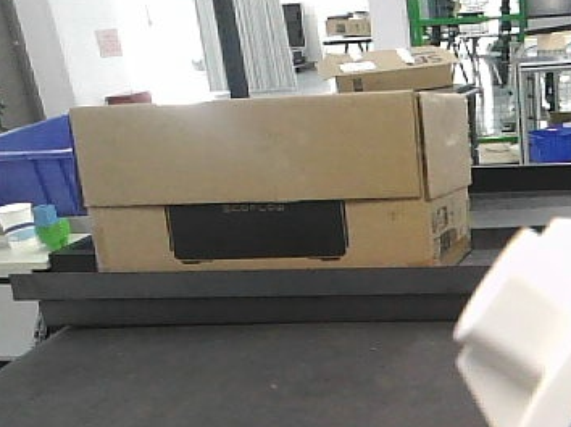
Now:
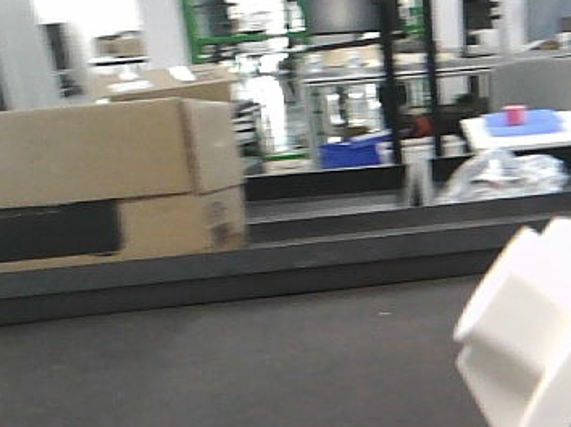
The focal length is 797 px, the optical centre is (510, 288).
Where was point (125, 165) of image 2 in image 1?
[356, 164]
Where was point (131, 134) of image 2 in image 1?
[364, 132]
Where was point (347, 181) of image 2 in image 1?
[569, 177]
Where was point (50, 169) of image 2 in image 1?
[284, 165]
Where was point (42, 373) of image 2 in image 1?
[262, 377]
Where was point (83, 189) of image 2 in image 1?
[313, 187]
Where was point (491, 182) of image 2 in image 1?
out of view
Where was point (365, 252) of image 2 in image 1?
out of view
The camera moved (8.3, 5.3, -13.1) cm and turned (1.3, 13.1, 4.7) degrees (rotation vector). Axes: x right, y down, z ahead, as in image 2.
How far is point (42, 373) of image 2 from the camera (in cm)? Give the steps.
Same point in image 1: (262, 377)
Lens distortion: small
Without the rotation = (262, 377) rotated by (-1.3, -13.1, -4.7) degrees = (52, 436)
Parallax in y = 436 - 373 = 63 px
Pixels from centre = 436 - 288 = 148 px
Depth = (focal length · move down - pixels from centre · move ahead) / parallax = (797 · 5.3 - 148 · (-13.1)) / 63 = (4224.1 - (-1938.8)) / 63 = 6162.9 / 63 = 97.8 cm
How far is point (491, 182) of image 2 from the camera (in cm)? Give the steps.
Same point in image 1: out of view, so can't triangulate
Estimated depth ≈ 174.9 cm
